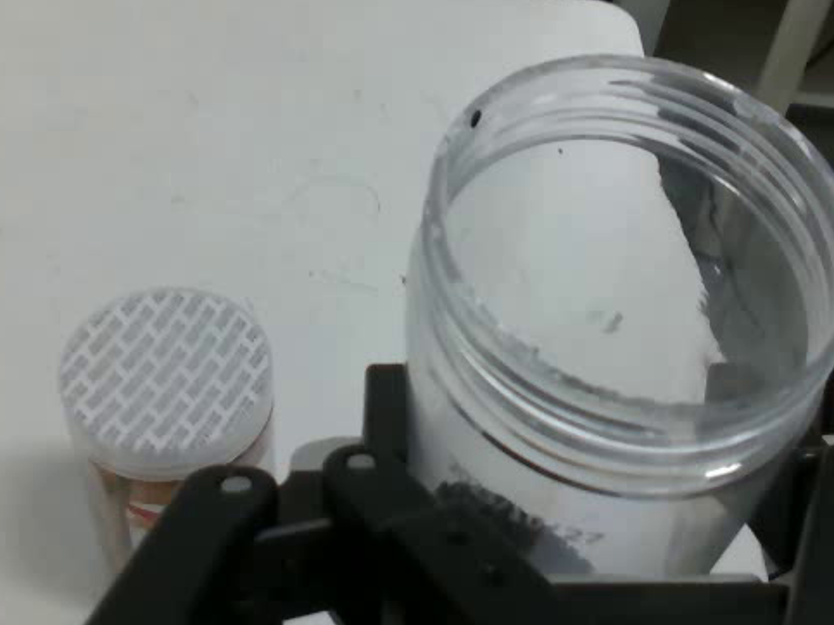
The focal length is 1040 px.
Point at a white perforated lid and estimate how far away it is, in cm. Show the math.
Pixel: (166, 380)
Edges: (61, 395), (270, 372)
Size in the image = √((270 − 61)² + (395 − 372)²) = 210 px
Actual size ≈ 6.1 cm
Distance = focal length × actual size ÷ size in the image = 1040 × 6.1 ÷ 210 = 30.2 cm
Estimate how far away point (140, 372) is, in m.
0.318
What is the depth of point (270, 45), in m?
0.626
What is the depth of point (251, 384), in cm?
31.6
